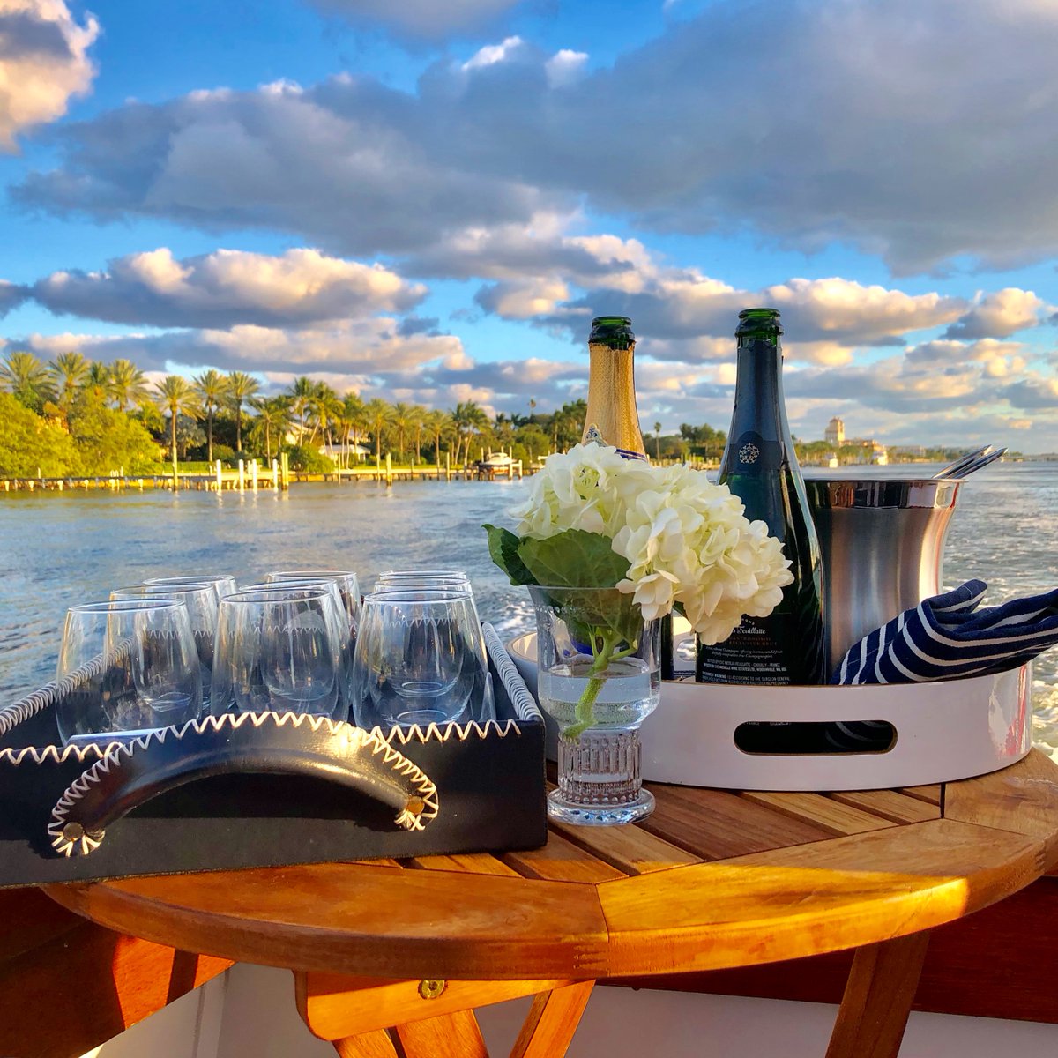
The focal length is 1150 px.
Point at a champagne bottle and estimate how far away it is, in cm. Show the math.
Position in the image: (784, 518)
Edges: (758, 309), (778, 683)
Apparent span = √((778 − 758)² + (683 − 309)²) = 375 px
Real span ≈ 30.1 cm
Distance = focal length × real span / apparent span = 1150 × 30.1 / 375 = 92.3 cm
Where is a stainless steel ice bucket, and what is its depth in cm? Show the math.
Position in the image: (877, 549)
Edges: (829, 670), (905, 480)
Apparent span = √((905 − 829)² + (670 − 480)²) = 205 px
Real span ≈ 16.4 cm
Distance = focal length × real span / apparent span = 1150 × 16.4 / 205 = 92.0 cm
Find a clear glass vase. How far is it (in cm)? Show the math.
Position in the image: (597, 698)
Edges: (588, 588), (605, 823)
Apparent span = √((605 − 588)² + (823 − 588)²) = 236 px
Real span ≈ 15.2 cm
Distance = focal length × real span / apparent span = 1150 × 15.2 / 236 = 74.1 cm
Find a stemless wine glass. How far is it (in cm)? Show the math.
Position in the image: (127, 670)
Edges: (59, 736), (186, 610)
Apparent span = √((186 − 59)² + (736 − 610)²) = 179 px
Real span ≈ 12.0 cm
Distance = focal length × real span / apparent span = 1150 × 12.0 / 179 = 77.1 cm
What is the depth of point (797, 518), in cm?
92.2
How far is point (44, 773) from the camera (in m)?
0.639
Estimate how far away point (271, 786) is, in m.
0.660
